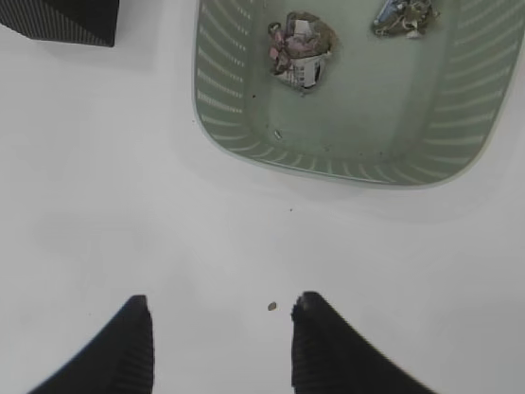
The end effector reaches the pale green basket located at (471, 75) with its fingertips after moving 5.6 inches to the right, 1.3 inches up and 6.4 inches forward.
